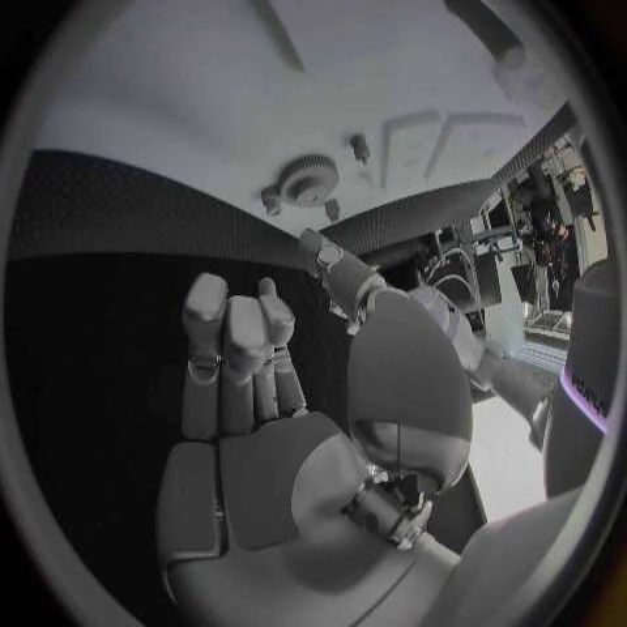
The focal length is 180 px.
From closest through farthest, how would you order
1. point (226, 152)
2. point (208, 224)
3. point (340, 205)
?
point (226, 152) < point (208, 224) < point (340, 205)

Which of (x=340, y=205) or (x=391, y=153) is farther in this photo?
(x=340, y=205)

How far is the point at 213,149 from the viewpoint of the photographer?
0.305ft

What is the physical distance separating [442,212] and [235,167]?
0.47m

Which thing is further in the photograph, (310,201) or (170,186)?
(310,201)

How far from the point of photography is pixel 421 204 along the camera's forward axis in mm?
285

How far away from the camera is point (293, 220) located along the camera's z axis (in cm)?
24.7

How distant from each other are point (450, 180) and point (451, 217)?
0.962 feet

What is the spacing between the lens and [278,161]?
0.13 m

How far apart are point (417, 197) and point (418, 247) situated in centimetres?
113.4

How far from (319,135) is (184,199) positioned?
128 mm

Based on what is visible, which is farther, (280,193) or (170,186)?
(280,193)

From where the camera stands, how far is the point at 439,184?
0.671 feet

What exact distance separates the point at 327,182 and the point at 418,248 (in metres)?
1.34

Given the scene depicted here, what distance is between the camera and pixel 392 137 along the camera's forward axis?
11.3 centimetres

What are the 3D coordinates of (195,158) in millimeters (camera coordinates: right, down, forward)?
(-82, -89, 92)

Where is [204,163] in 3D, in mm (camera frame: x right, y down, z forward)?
(-78, -90, 100)

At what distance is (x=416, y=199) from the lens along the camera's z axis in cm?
25.9

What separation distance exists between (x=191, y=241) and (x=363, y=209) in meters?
0.27

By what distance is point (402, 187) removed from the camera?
0.21 meters

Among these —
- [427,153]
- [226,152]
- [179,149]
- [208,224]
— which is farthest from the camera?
[208,224]

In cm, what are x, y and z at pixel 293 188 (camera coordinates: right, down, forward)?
(-1.5, -9.5, 15.1)

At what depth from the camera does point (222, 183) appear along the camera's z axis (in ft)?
0.42
